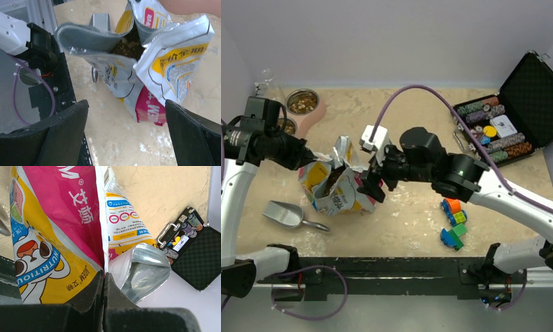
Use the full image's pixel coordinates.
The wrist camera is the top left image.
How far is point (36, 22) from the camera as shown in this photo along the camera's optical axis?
1.808 ft

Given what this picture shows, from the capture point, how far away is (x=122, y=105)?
431mm

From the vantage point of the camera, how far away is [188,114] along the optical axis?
0.324 feet

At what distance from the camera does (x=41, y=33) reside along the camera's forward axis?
381 mm

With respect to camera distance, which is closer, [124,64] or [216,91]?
[124,64]

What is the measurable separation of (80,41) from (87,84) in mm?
257

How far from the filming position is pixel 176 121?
10.5 cm

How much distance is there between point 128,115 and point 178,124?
32.5cm

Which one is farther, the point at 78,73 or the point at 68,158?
the point at 78,73

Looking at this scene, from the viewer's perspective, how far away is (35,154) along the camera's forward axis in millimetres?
67

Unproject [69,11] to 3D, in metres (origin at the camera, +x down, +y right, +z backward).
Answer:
(-0.251, -0.142, -0.550)

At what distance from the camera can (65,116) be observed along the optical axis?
0.327ft

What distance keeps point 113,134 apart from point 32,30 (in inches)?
12.79

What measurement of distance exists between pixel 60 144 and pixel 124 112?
346mm

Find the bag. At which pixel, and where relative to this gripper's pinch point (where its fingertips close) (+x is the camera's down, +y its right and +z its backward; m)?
(171, 66), offset (-0.054, 0.078, -0.072)

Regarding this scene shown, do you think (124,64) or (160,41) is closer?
(160,41)

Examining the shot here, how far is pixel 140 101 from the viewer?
0.265 m

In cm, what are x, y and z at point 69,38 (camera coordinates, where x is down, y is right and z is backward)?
(-6.0, -5.4, -21.0)
